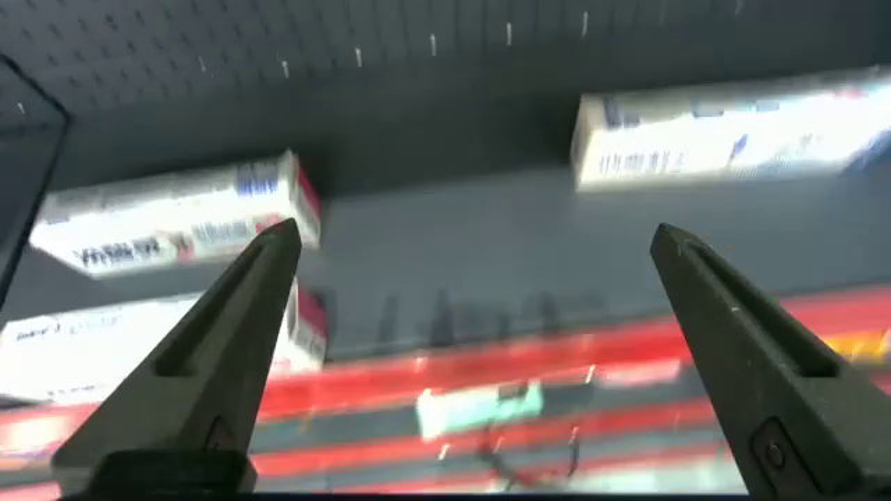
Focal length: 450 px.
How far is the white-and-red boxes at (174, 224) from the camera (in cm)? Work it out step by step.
Real size ≈ 7.4 cm
Endpoints: (167, 174), (180, 263)
Size in the image = √((180 − 167)² + (263 − 174)²) = 90 px
Depth = focal length × real size ÷ size in the image = 450 × 7.4 ÷ 90 = 37.0 cm
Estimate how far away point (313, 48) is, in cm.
46.0
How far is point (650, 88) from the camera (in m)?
0.415
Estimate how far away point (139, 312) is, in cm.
29.8
